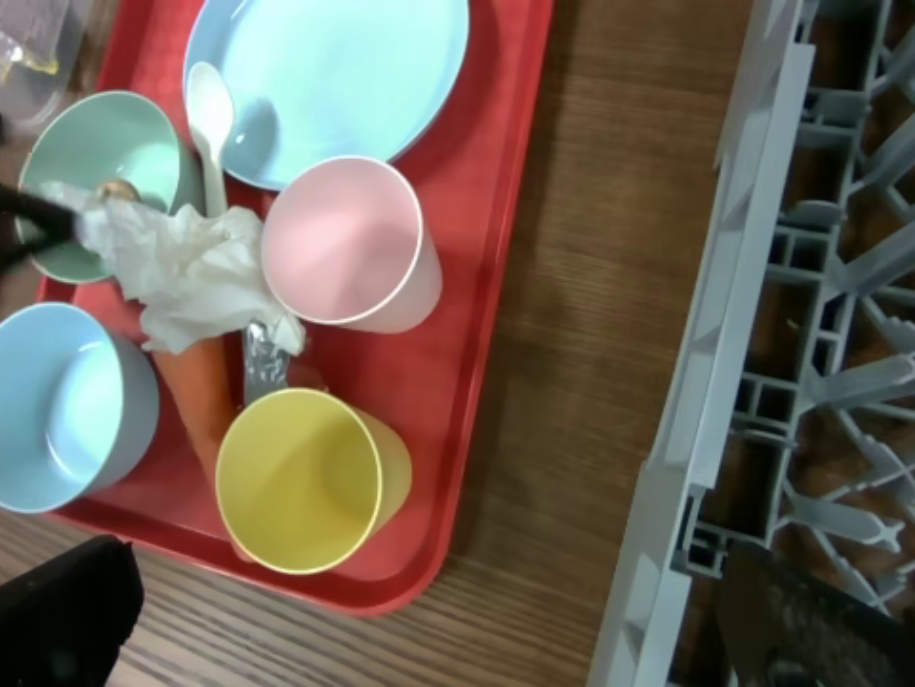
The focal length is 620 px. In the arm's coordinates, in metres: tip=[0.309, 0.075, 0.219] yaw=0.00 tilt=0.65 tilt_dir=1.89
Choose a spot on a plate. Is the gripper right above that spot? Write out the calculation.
Plate: at (338, 67)
Spot straight below the gripper: (530, 490)
Gap right in the picture ~ -0.111 m
Gap up in the picture ~ 0.254 m
Picture right, in the arm's axes = (cos(yaw), sin(yaw)) = (cos(0.00), sin(0.00)) = (1.000, 0.000)
Picture up, in the arm's axes = (-sin(yaw), cos(yaw)) = (0.000, 1.000)
Move = gap right * picture right + gap up * picture up = -0.111 * (1.000, 0.000) + 0.254 * (0.000, 1.000) = (-0.111, 0.254) m
Goal = tip + move = (0.309, 0.075) + (-0.111, 0.254) = (0.198, 0.329) m
Length of the move = sqrt((-0.111)**2 + 0.254**2) = 0.277 m
Lined up (within 0.02 m)? 0.277 >= 0.02, so no
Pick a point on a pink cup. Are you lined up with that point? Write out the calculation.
Pink cup: at (349, 254)
Spot straight below the gripper: (530, 490)
Gap right in the picture ~ -0.087 m
Gap up in the picture ~ 0.120 m
Picture right, in the arm's axes = (cos(yaw), sin(yaw)) = (cos(0.00), sin(0.00)) = (1.000, 0.000)
Picture up, in the arm's axes = (-sin(yaw), cos(yaw)) = (0.000, 1.000)
Move = gap right * picture right + gap up * picture up = -0.087 * (1.000, 0.000) + 0.120 * (0.000, 1.000) = (-0.087, 0.120) m
Goal = tip + move = (0.309, 0.075) + (-0.087, 0.120) = (0.222, 0.195) m
Length of the move = sqrt((-0.087)**2 + 0.120**2) = 0.148 m
Lined up (within 0.02 m)? 0.148 >= 0.02, so no
